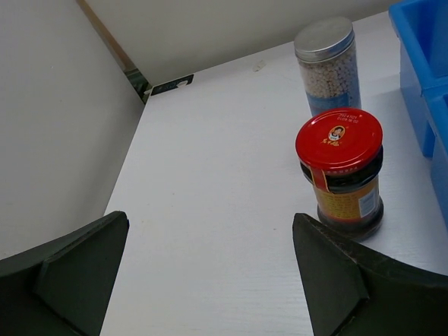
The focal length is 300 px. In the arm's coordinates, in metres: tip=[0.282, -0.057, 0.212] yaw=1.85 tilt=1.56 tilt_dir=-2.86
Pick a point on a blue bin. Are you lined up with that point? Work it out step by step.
Blue bin: pixel (431, 26)
Where the gripper would land, going straight down: (290, 321)
Offset right in the image ≈ 0.222 m
Offset up in the image ≈ 0.277 m
Image right, in the arm's axes = (cos(yaw), sin(yaw)) = (cos(1.85), sin(1.85)) = (-0.276, 0.961)
Image up, in the arm's axes = (-sin(yaw), cos(yaw)) = (-0.961, -0.276)
Move = offset right × image right + offset up × image up = 0.222 × (-0.276, 0.961) + 0.277 × (-0.961, -0.276) = (-0.327, 0.137) m
Target = tip + move = (0.282, -0.057) + (-0.327, 0.137) = (-0.045, 0.080) m
Length of the move = √((-0.327)² + 0.137²) = 0.355 m
Lined up (within 0.02 m)? 0.355 ≥ 0.02, so no
